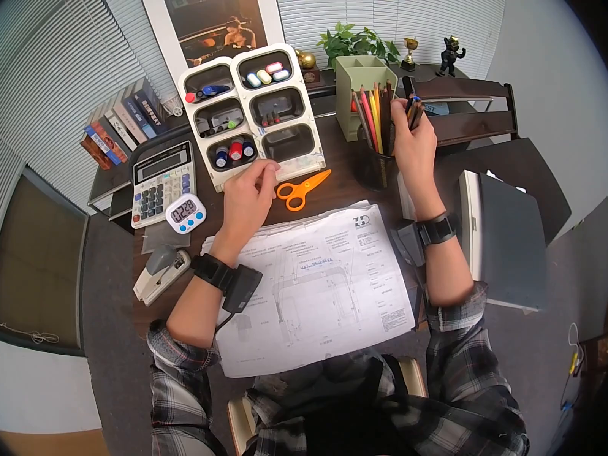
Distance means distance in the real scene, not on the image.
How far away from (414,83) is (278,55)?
1.289ft

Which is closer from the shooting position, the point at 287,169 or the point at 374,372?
the point at 287,169

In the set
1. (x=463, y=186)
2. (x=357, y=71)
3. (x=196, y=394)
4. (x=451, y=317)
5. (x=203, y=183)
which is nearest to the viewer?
(x=196, y=394)

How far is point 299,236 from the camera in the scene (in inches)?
13.89

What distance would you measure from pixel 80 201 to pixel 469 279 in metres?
1.962

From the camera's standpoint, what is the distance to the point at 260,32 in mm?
711

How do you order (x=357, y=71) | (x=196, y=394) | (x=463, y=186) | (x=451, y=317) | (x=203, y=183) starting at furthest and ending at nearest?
(x=463, y=186) > (x=203, y=183) > (x=357, y=71) > (x=451, y=317) > (x=196, y=394)

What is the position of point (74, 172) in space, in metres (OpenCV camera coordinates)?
(-1.366, -0.324, 0.856)

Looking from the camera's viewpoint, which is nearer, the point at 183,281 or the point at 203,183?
the point at 183,281

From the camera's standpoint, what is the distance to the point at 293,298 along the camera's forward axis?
0.319 meters

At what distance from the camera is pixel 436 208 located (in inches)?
10.65

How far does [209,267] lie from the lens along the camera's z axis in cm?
29.2

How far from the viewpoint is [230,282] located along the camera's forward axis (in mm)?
301

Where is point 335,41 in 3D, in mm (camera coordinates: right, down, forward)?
(135, -673, 644)

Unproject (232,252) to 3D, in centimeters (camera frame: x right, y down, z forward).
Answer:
(-10.0, 3.5, 31.6)

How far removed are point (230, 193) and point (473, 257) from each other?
0.468 meters

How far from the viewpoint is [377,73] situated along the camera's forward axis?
12.77 inches

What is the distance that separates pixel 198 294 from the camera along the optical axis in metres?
0.279

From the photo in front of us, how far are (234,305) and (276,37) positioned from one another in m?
0.951

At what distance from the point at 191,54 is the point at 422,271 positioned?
1.022m

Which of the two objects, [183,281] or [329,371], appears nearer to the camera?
[183,281]

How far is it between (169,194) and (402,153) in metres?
0.402

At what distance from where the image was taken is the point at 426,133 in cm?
26.1
